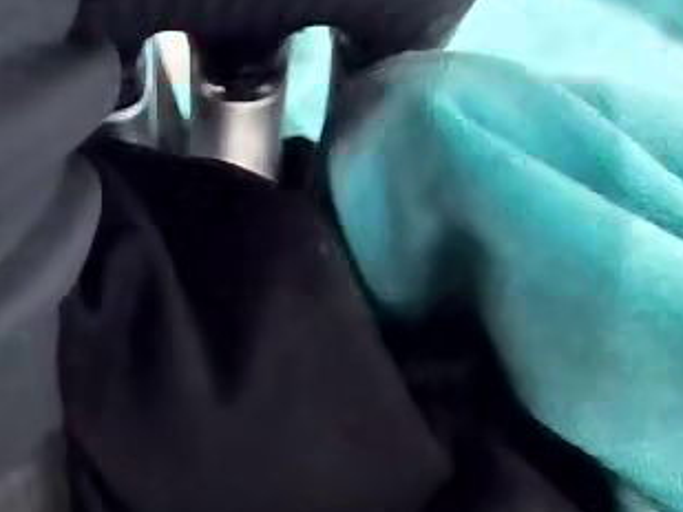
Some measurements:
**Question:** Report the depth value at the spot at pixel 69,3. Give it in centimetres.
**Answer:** 5.8 centimetres

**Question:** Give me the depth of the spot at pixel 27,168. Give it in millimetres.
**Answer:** 61 millimetres

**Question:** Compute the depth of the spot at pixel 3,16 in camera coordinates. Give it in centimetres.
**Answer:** 5.1 centimetres

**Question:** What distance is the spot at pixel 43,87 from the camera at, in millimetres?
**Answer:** 59 millimetres

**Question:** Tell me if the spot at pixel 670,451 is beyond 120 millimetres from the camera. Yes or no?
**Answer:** no

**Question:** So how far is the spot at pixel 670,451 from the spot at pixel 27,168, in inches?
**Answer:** 2.8 inches

